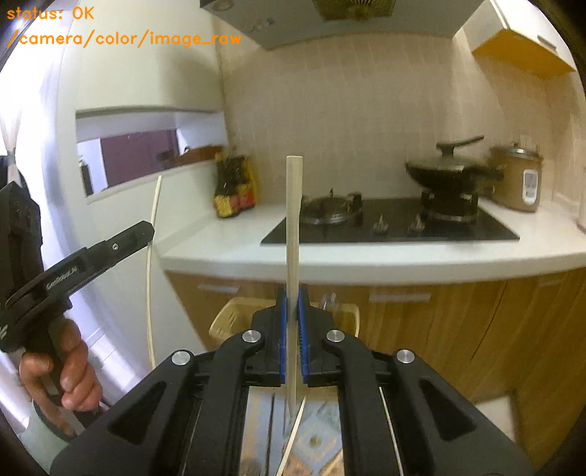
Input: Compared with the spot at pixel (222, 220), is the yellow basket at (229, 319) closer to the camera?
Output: yes
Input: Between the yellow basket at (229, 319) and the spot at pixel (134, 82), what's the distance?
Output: 0.771 meters
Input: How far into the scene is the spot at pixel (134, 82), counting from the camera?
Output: 0.466 meters
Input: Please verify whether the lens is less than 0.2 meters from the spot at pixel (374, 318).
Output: no
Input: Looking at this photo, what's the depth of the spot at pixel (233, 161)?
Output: 0.914 meters
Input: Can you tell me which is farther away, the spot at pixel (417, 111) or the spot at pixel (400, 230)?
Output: the spot at pixel (417, 111)
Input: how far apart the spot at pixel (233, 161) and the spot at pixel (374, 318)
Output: 0.811 meters
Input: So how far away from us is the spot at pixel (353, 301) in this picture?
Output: 0.493 meters
